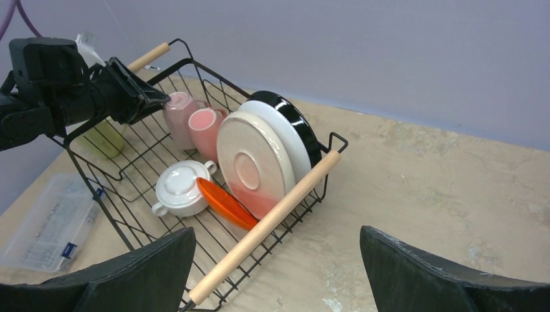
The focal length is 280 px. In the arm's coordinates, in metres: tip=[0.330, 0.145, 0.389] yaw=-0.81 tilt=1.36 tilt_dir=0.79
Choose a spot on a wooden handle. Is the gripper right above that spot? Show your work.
Wooden handle: pixel (272, 220)
Going straight down, the gripper lands: below the picture
Gap right in the picture ≈ -0.032 m
Gap up in the picture ≈ 0.086 m
Picture right, in the arm's axes = (cos(yaw), sin(yaw)) = (cos(-0.81), sin(-0.81)) = (0.689, -0.724)
Picture up, in the arm's axes = (-sin(yaw), cos(yaw)) = (0.724, 0.689)
Move = gap right * picture right + gap up * picture up = -0.032 * (0.689, -0.724) + 0.086 * (0.724, 0.689) = (0.040, 0.082) m
New position = tip + move = (0.330, 0.145) + (0.040, 0.082) = (0.370, 0.227) m
Distance to move = sqrt(0.040^2 + 0.082^2) = 0.091 m
Lined up (within 0.02 m)? 0.091 >= 0.02, so no
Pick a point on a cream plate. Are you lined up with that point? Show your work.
Cream plate: pixel (253, 156)
Going straight down, the gripper lands: below the picture
Gap right in the picture ≈ -0.073 m
Gap up in the picture ≈ 0.225 m
Picture right, in the arm's axes = (cos(yaw), sin(yaw)) = (cos(-0.81), sin(-0.81)) = (0.689, -0.724)
Picture up, in the arm's axes = (-sin(yaw), cos(yaw)) = (0.724, 0.689)
Move = gap right * picture right + gap up * picture up = -0.073 * (0.689, -0.724) + 0.225 * (0.724, 0.689) = (0.113, 0.208) m
New position = tip + move = (0.330, 0.145) + (0.113, 0.208) = (0.443, 0.353) m
Distance to move = sqrt(0.113^2 + 0.208^2) = 0.237 m
Lined up (within 0.02 m)? 0.237 >= 0.02, so no
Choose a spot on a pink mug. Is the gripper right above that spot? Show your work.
Pink mug: pixel (207, 118)
Going straight down, the gripper lands: below the picture
Gap right in the picture ≈ -0.172 m
Gap up in the picture ≈ 0.333 m
Picture right, in the arm's axes = (cos(yaw), sin(yaw)) = (cos(-0.81), sin(-0.81)) = (0.689, -0.724)
Picture up, in the arm's axes = (-sin(yaw), cos(yaw)) = (0.724, 0.689)
Move = gap right * picture right + gap up * picture up = -0.172 * (0.689, -0.724) + 0.333 * (0.724, 0.689) = (0.123, 0.354) m
New position = tip + move = (0.330, 0.145) + (0.123, 0.354) = (0.453, 0.499) m
Distance to move = sqrt(0.123^2 + 0.354^2) = 0.375 m
Lined up (within 0.02 m)? 0.375 >= 0.02, so no
